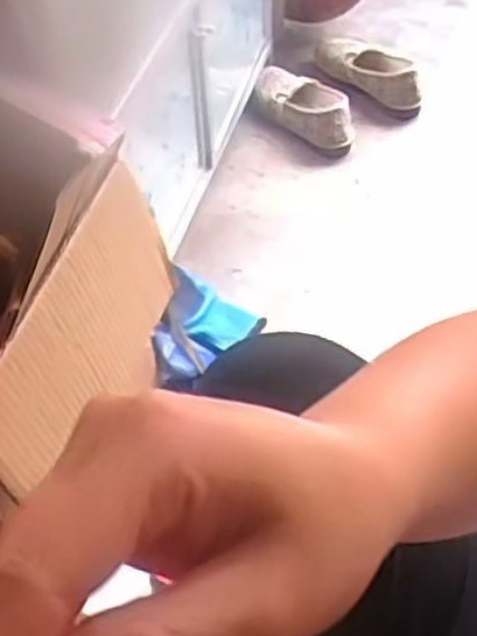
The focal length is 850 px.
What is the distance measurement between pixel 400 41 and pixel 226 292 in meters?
0.711

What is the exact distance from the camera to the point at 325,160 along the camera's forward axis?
1408 millimetres

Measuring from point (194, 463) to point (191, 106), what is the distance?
3.512ft

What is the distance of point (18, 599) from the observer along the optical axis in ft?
0.543

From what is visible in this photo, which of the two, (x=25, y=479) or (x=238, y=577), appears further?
(x=25, y=479)

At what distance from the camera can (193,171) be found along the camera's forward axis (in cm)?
122.3

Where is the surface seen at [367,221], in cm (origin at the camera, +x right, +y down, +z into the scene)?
(20.6, -15.3, 136.6)

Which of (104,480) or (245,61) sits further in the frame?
(245,61)

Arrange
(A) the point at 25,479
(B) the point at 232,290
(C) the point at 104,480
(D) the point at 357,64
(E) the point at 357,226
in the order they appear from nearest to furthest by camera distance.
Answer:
(C) the point at 104,480 → (A) the point at 25,479 → (B) the point at 232,290 → (E) the point at 357,226 → (D) the point at 357,64

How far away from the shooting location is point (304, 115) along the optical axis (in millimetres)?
1421

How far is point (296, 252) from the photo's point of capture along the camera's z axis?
50.84 inches

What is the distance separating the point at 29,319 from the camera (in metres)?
0.632

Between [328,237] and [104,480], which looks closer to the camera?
[104,480]

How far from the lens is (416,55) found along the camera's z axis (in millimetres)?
1561

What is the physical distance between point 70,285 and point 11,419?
0.128 metres

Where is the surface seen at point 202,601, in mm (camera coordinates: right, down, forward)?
(-8, 61, 180)

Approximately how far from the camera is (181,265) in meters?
1.243

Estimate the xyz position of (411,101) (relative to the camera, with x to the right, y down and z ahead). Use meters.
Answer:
(0.297, -0.373, 1.488)

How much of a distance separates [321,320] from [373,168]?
1.053 feet

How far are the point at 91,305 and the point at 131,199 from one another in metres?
0.123

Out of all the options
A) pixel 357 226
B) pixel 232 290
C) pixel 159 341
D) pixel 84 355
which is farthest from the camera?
pixel 357 226

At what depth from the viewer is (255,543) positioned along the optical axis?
19.0cm

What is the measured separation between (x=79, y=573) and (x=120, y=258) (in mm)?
608
